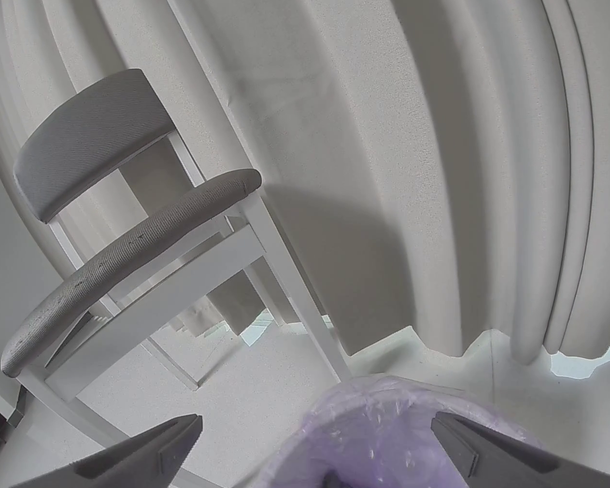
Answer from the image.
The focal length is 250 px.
So how much further back is the spot at <160, 383> than the spot at <448, 352>, then (m)? Round it. -> 0.32
So how much further back is the spot at <160, 356> than the spot at <231, 96>, then (m)? Round it. -> 0.25
So how much further back is the spot at <153, 416> than the spot at <310, 73>, then (m)? Round it. -> 0.25
